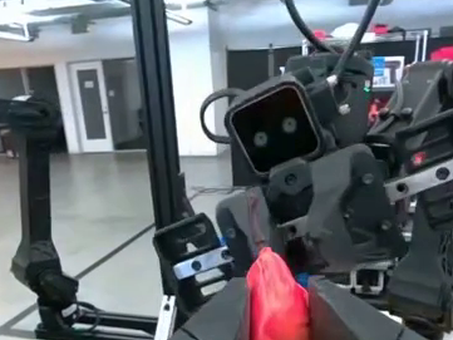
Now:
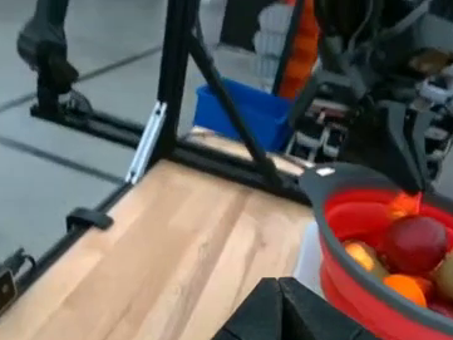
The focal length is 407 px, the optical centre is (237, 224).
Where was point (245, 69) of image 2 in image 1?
hidden
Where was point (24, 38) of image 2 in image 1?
[15, 264]
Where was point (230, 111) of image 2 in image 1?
hidden
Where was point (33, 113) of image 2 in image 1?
[38, 334]
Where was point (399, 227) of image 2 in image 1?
out of view
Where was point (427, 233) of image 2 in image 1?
out of view
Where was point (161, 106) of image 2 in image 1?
[169, 300]
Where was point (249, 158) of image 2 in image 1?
hidden
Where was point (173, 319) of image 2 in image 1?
out of view
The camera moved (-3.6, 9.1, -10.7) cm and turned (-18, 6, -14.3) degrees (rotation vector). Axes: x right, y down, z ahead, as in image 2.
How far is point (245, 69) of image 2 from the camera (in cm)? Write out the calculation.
In image 1: hidden, so can't triangulate
Depth ~ 379.4 cm
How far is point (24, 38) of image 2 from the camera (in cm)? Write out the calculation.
In image 1: (15, 264)
Lens distortion: small
Corrected for the turn = (15, 264) rotated by (18, -6, 14.3) degrees = (-41, 65)
Shift in x = -41 - 24 = -65 px
Pixels from centre = -41 - 237 = -278 px
Depth = (focal length * move right - pixels from centre * move ahead) / shift = (407 * (-3.6) - (-278) * (-10.7)) / (-65) = (-1465.2 - 2974.6) / (-65) = -4439.8 / (-65) = 68.3 cm
